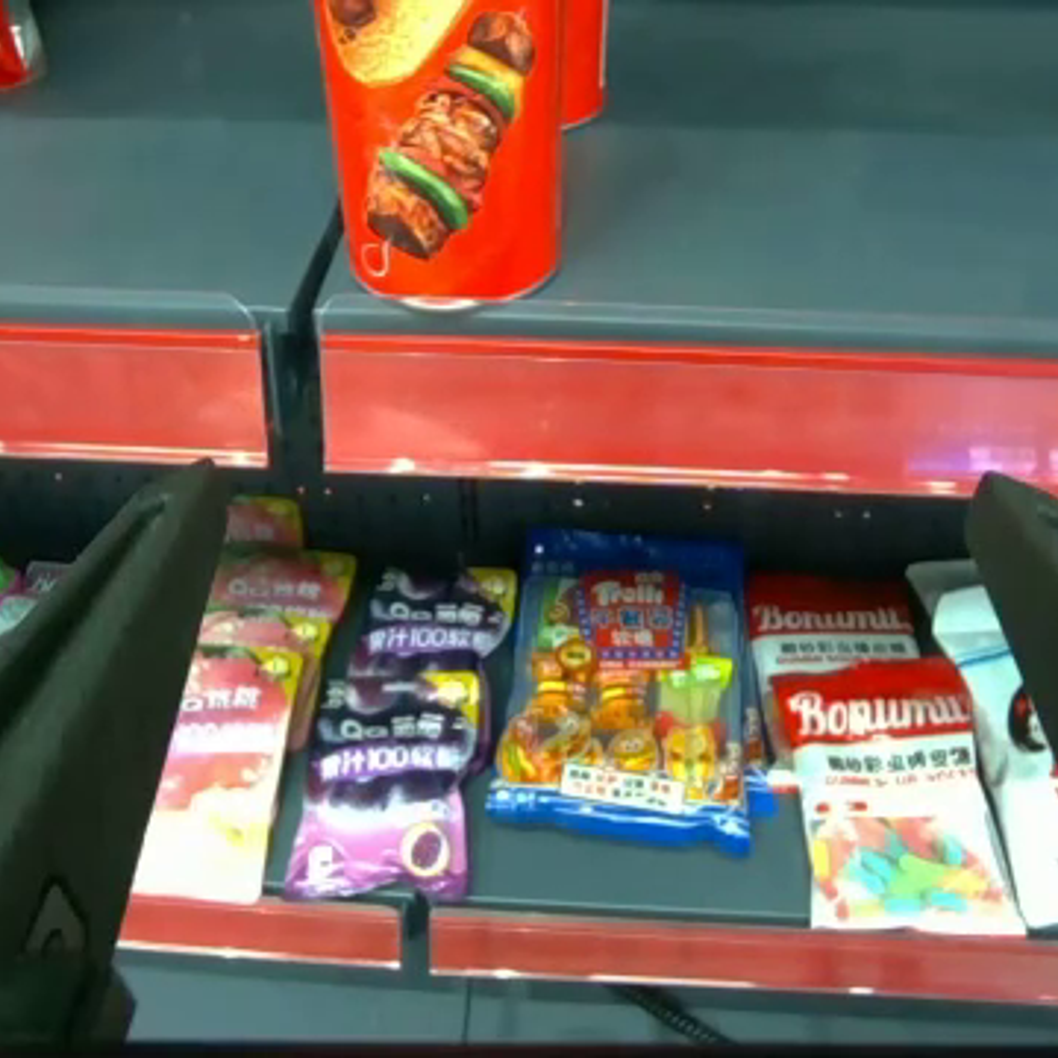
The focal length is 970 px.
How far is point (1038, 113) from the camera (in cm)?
38.0
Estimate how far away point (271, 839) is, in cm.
58.8
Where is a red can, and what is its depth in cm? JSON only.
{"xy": [445, 69], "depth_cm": 23.5}
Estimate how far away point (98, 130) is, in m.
0.371
